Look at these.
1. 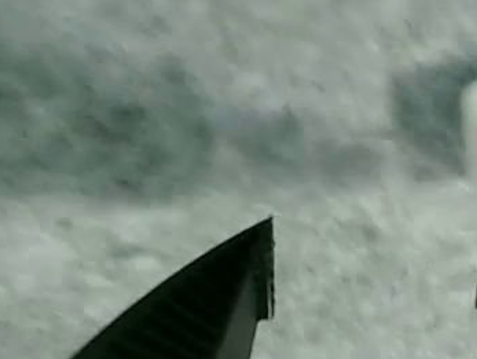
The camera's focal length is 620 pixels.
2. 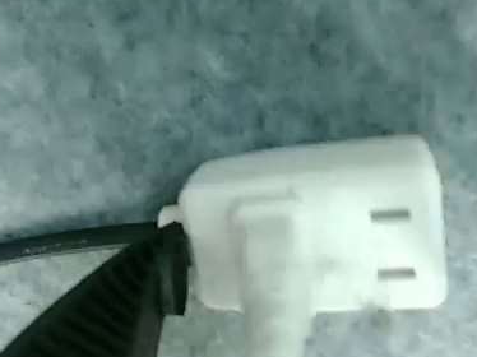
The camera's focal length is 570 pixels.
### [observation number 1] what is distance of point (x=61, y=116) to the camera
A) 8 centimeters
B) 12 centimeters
B

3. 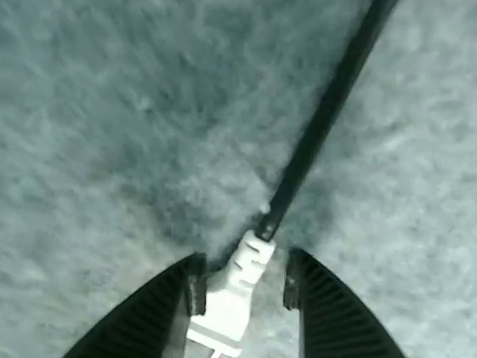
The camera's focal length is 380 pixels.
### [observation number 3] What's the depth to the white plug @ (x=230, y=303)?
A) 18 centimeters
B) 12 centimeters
B

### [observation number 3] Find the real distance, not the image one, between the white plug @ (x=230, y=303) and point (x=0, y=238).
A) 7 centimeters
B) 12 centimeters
A

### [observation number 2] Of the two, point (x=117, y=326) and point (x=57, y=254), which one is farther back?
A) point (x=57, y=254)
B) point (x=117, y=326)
A

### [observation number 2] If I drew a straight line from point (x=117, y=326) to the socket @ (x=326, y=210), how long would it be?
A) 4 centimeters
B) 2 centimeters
A

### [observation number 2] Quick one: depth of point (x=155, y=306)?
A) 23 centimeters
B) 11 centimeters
B

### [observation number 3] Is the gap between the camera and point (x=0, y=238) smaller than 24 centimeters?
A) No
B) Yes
B

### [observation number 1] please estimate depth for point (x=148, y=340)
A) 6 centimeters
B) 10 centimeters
B

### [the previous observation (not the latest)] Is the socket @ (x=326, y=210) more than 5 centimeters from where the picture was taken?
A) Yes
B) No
A

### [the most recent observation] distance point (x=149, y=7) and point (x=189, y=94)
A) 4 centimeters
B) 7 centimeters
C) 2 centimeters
C

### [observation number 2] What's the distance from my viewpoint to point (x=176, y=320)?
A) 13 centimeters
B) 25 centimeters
A

